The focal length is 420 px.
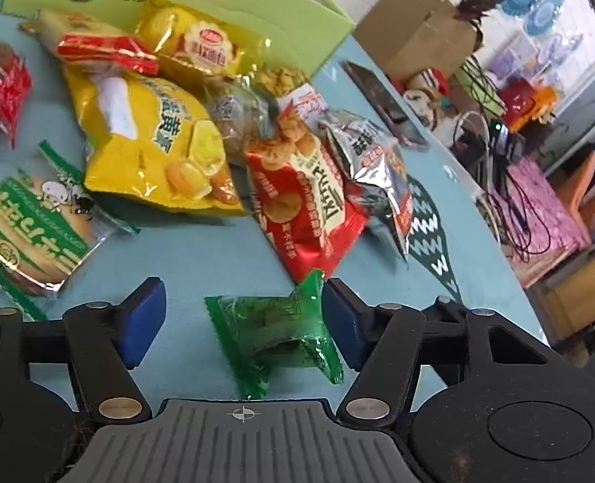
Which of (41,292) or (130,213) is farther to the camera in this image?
(130,213)

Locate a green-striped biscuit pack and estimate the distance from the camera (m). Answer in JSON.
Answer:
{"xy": [38, 235], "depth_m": 0.139}

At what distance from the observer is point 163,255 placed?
0.651 ft

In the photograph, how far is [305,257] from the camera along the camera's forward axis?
0.245 m

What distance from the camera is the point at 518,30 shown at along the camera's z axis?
1245mm

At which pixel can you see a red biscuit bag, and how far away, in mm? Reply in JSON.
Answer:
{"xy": [300, 196], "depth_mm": 239}

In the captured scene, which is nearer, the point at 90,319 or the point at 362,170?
the point at 90,319

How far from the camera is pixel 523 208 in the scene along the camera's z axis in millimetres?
1247

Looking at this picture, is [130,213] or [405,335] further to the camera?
[130,213]

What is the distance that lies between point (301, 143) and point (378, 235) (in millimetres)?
96

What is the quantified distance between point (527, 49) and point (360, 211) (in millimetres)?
1553

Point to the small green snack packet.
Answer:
(278, 331)

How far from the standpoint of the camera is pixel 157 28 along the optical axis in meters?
0.232

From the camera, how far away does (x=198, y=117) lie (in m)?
0.219

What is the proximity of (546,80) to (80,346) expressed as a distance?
213.2 centimetres

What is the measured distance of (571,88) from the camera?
5.984 feet

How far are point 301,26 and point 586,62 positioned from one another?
7.149ft

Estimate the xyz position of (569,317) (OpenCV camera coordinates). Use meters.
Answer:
(1.820, 0.560, 2.344)

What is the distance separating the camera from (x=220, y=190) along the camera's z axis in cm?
21.4

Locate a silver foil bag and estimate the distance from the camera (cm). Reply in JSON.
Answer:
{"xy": [376, 168], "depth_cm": 28.8}

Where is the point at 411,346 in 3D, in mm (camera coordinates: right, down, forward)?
(25, 23, 87)

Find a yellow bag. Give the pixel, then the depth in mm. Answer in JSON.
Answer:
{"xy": [150, 151], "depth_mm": 189}
